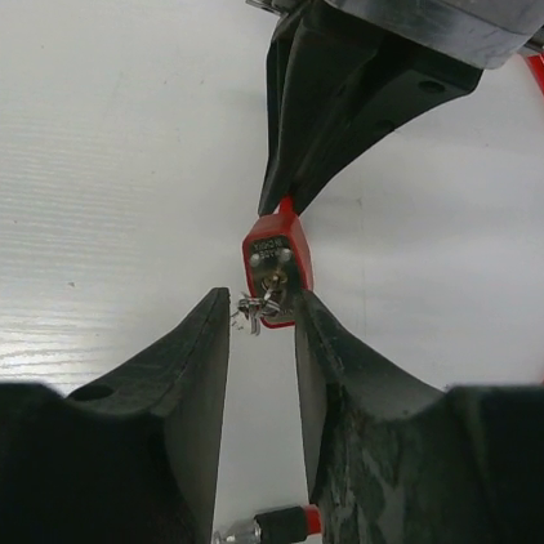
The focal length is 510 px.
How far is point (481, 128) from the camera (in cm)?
36.6
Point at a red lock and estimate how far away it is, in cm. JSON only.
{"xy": [275, 246], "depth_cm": 16.5}
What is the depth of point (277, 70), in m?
0.209
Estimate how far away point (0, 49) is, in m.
0.289
